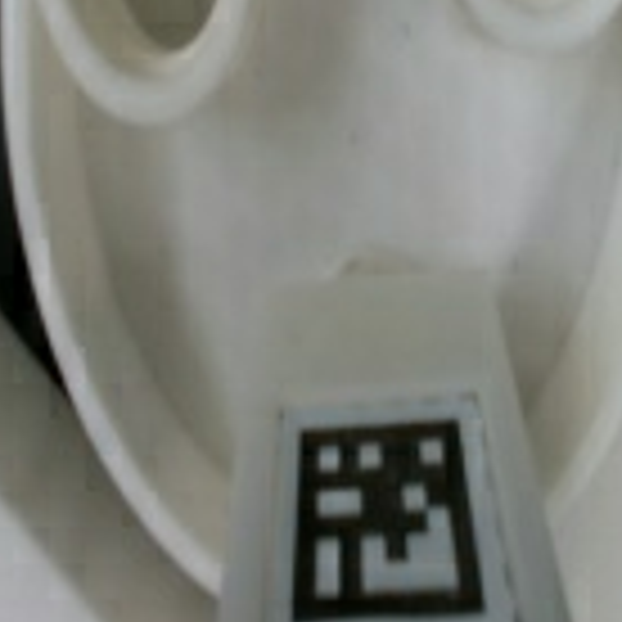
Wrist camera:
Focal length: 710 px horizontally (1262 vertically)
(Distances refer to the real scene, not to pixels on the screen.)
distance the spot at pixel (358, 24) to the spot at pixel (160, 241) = 4.1 centimetres
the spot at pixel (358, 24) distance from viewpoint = 12.5 centimetres
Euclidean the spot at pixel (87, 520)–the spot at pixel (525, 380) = 7.7 centimetres
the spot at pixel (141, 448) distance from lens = 12.1 centimetres
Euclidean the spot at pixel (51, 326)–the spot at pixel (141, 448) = 1.8 centimetres
